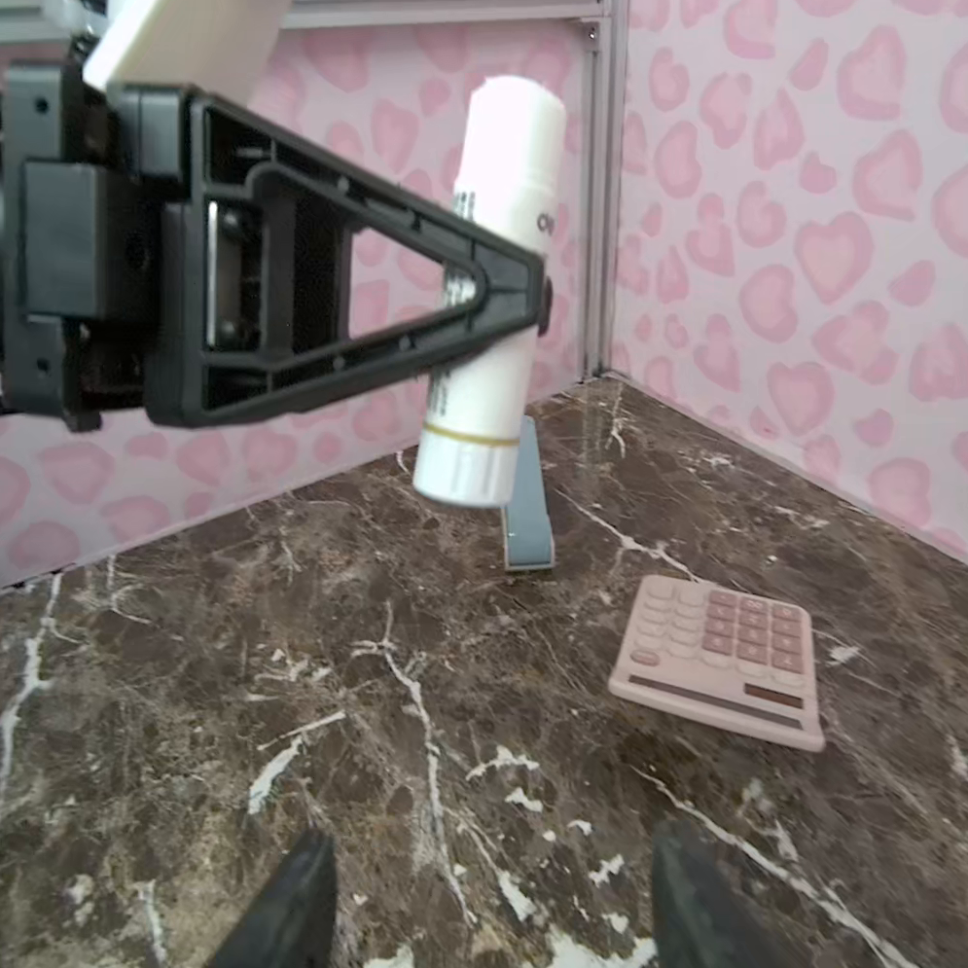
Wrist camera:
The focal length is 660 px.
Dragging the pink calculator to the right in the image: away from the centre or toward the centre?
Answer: away from the centre
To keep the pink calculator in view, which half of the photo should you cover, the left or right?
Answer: left
